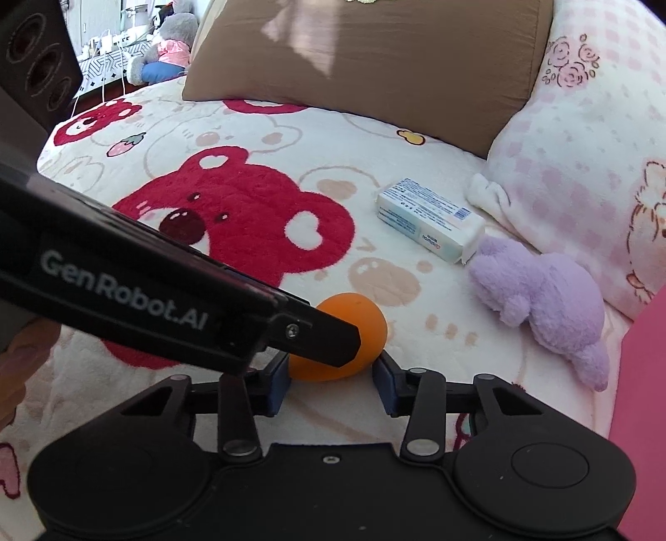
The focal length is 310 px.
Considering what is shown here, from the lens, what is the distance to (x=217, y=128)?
1.206 feet

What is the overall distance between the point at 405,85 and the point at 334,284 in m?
0.275

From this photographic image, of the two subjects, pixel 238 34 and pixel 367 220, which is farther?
pixel 238 34

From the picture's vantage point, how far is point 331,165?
286 mm

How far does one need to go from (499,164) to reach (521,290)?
139mm

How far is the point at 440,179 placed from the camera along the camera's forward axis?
0.272m

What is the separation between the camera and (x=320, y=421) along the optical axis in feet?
0.449

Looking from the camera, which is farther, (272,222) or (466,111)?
(466,111)

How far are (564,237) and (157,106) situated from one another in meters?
0.677

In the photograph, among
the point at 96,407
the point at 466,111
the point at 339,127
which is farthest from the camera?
the point at 339,127

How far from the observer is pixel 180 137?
360 mm

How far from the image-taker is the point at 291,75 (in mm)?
375

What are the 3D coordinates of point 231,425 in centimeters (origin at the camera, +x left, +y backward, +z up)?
(2.3, -6.6, -3.2)

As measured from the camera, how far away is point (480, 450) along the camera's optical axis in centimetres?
5.4

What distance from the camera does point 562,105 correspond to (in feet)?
0.597

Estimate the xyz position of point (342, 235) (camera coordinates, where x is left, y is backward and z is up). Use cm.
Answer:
(-0.9, -22.2, 3.8)

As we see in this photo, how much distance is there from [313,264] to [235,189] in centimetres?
12.0
